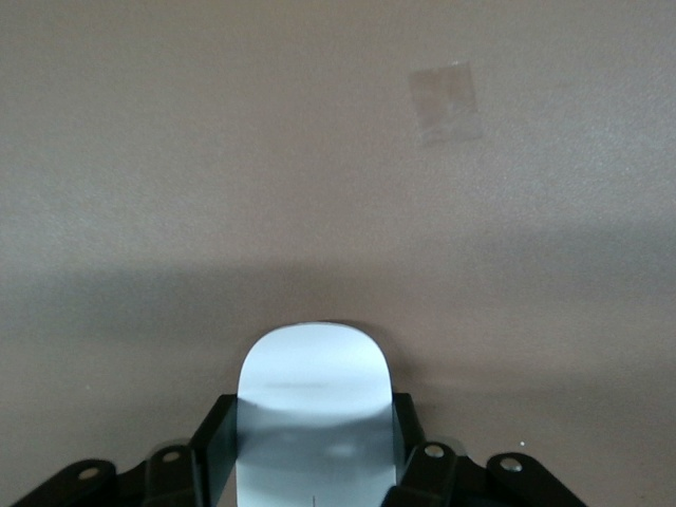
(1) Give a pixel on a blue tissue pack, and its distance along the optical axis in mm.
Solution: I don't see any blue tissue pack in this image.
(2) Report the point-to-point distance between pixel column 203, row 373 and pixel column 195, row 204. I need it in mm. Reply in plain English.
Solution: About 68 mm apart.
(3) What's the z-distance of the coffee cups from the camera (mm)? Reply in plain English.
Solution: I can't see the coffee cups here.
(4) Find the mouse and give the pixel.
Solution: column 314, row 407
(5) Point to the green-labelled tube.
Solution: This photo doesn't show any green-labelled tube.
